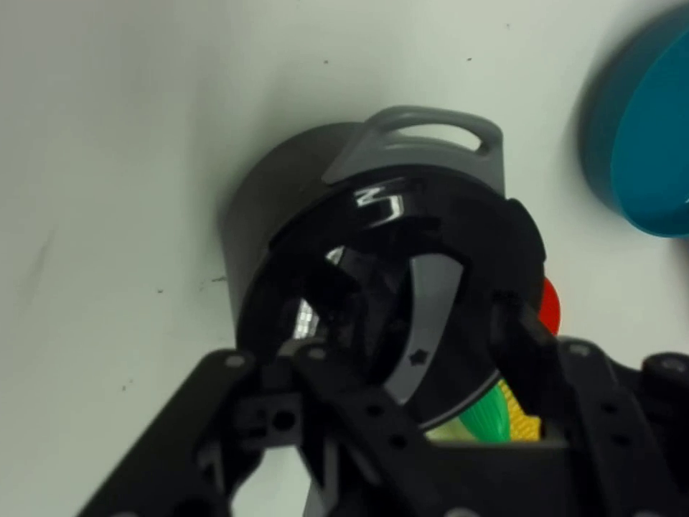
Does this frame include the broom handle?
No.

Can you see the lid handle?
Yes.

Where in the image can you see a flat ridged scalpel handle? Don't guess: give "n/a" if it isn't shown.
n/a

